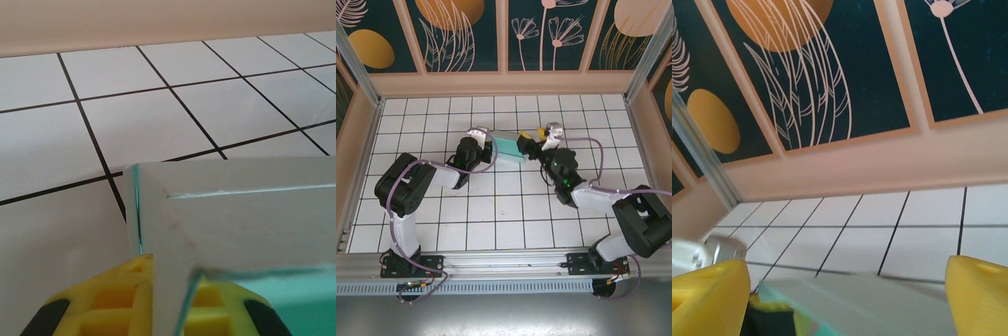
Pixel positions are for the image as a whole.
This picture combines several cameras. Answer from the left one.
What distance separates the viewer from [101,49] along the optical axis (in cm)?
33.8

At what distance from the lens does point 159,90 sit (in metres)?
0.298

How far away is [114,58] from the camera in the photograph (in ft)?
1.076

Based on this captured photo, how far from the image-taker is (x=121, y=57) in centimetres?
33.2

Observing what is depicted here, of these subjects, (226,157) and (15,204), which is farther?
(226,157)

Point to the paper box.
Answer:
[263,217]

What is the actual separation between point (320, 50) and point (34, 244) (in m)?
0.474

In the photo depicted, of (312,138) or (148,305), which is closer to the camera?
(148,305)

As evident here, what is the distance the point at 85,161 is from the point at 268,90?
232mm

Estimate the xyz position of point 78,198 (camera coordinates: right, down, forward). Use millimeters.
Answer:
(-63, 21, 191)

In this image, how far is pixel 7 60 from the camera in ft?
0.961

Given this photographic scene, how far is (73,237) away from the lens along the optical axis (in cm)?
17.1

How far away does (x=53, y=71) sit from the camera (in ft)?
0.955

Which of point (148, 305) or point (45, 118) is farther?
point (45, 118)

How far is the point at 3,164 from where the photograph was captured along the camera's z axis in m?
0.200

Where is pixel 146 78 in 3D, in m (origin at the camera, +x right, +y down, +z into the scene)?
(-0.025, -0.099, 0.308)

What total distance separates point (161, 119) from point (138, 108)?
0.026m

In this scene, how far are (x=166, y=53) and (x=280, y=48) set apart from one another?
18.3 centimetres
